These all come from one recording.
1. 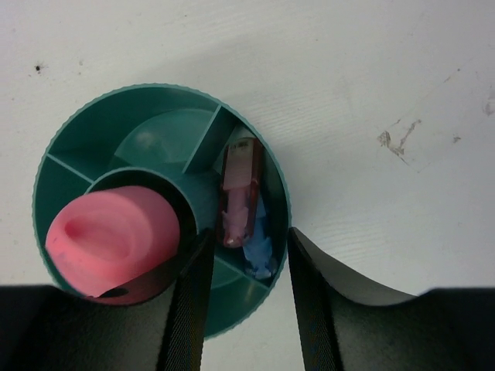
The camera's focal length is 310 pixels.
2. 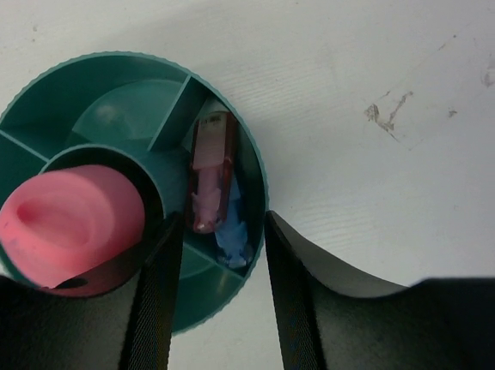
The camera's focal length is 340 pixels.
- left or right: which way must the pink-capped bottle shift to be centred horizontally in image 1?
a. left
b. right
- b
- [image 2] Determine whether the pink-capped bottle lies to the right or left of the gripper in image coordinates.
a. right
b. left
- b
